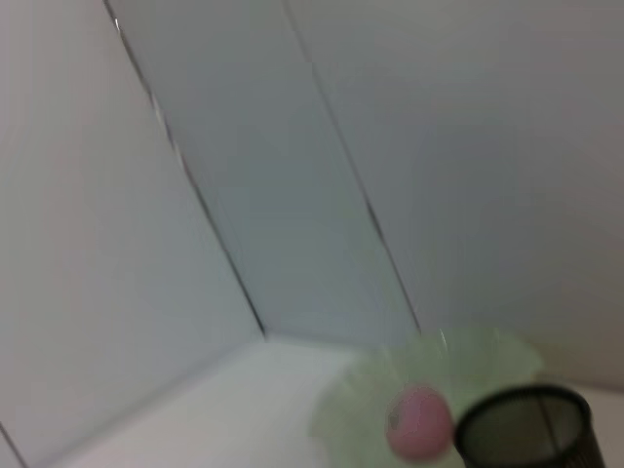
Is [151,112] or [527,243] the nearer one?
[527,243]

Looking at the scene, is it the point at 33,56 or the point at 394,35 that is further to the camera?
the point at 33,56

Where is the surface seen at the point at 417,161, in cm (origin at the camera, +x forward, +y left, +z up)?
(57.0, -9.6, 7.1)

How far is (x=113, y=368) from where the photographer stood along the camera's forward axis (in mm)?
894

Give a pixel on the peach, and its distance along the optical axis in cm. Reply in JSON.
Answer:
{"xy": [420, 422], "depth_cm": 52.5}

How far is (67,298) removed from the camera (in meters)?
0.862

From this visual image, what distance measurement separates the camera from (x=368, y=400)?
618 millimetres

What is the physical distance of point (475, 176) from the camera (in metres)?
0.528

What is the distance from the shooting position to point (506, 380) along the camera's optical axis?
22.08 inches

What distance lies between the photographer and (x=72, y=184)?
875mm

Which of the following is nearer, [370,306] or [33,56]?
[370,306]

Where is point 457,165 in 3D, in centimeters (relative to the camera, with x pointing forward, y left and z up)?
(53.6, -12.6, 6.3)

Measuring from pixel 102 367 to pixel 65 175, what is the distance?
289mm

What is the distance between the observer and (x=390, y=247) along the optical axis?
658 millimetres

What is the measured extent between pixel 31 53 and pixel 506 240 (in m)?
0.717

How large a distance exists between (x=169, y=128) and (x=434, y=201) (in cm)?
52.1

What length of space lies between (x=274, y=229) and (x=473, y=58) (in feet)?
1.381

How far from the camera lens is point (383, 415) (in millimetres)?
608
